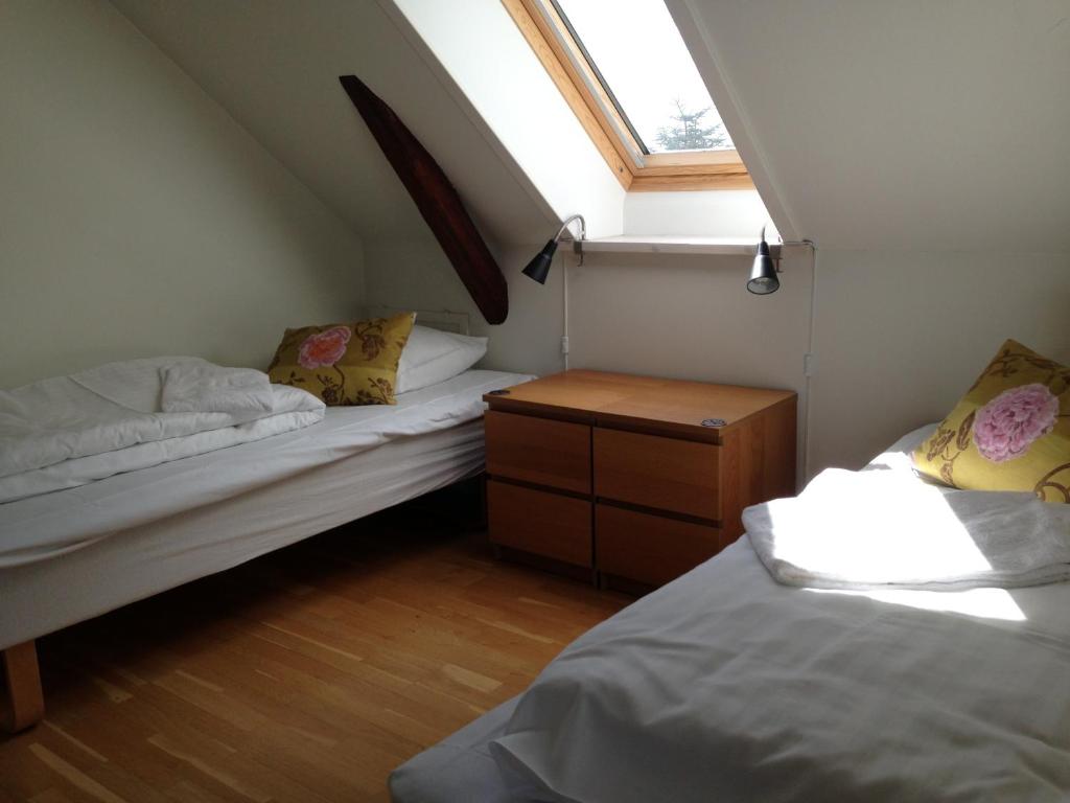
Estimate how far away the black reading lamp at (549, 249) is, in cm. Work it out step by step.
Edge pixels: (584, 217), (531, 280)
True size ≈ 25.5 cm
Apparent size = sqrt((584 - 531)^2 + (280 - 217)^2) = 82 px
Focal length ≈ 970 px
Depth = focal length * true size / apparent size = 970 * 25.5 / 82 = 301.6 cm
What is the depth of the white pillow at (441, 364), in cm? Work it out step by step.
Edge pixels: (401, 354), (485, 354)
True size ≈ 30.6 cm
Apparent size = 485 - 401 = 84 px
Depth = focal length * true size / apparent size = 970 * 30.6 / 84 = 353.4 cm
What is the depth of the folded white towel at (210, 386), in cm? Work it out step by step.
Edge pixels: (160, 393), (274, 397)
True size ≈ 33.4 cm
Apparent size = sqrt((274 - 160)^2 + (397 - 393)^2) = 114 px
Depth = focal length * true size / apparent size = 970 * 33.4 / 114 = 284.2 cm
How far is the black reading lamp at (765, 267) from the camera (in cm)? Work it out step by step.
Edge pixels: (766, 240), (752, 294)
True size ≈ 15.0 cm
Apparent size = sqrt((766 - 752)^2 + (294 - 240)^2) = 56 px
Depth = focal length * true size / apparent size = 970 * 15.0 / 56 = 259.8 cm
